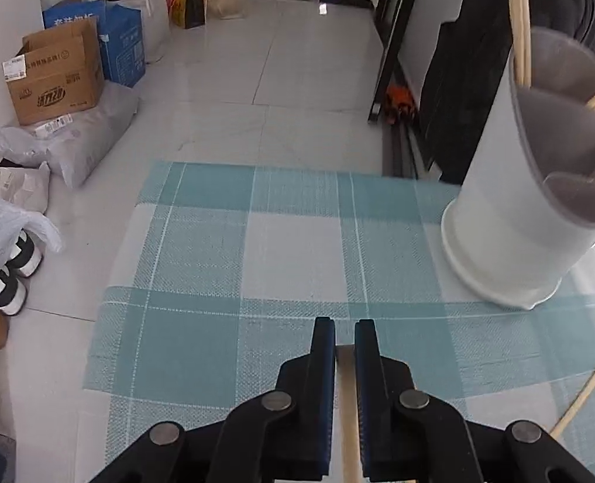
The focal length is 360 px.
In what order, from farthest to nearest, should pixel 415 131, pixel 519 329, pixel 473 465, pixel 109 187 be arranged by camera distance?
pixel 415 131 → pixel 109 187 → pixel 519 329 → pixel 473 465

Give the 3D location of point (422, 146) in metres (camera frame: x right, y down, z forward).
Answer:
(0.344, -0.267, 0.936)

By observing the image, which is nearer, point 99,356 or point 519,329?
point 99,356

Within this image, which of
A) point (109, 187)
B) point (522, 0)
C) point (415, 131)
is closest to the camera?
point (522, 0)

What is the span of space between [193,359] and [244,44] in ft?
4.969

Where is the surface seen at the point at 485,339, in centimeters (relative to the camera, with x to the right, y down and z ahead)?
(12.7, 6.8, 21.6)

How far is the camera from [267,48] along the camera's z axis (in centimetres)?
137.0

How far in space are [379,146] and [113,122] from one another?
76.6 centimetres

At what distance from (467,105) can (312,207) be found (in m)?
0.319

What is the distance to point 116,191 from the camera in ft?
2.665

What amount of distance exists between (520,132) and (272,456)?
0.183 meters

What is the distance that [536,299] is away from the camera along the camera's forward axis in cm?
21.6

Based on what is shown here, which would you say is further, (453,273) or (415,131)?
(415,131)

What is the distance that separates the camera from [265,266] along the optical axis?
0.240 m

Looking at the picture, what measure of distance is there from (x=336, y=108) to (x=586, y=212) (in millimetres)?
1023

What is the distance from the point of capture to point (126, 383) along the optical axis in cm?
17.8

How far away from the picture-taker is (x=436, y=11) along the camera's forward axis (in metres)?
0.916

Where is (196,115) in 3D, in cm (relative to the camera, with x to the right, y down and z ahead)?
(-31.4, -38.0, 102.5)

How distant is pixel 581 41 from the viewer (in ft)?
0.893

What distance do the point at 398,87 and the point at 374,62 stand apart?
1.265 ft

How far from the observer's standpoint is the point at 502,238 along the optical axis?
195 mm

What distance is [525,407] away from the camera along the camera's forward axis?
0.601 feet

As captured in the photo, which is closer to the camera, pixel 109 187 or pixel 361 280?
pixel 361 280
